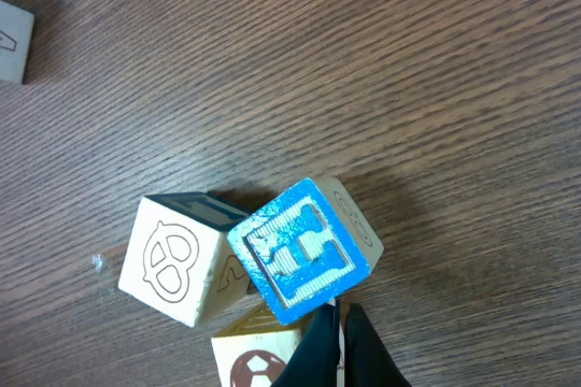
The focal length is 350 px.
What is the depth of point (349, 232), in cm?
8.8
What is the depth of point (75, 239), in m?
0.146
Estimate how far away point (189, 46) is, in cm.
12.9
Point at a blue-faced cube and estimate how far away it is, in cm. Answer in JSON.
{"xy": [307, 246], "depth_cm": 9.0}
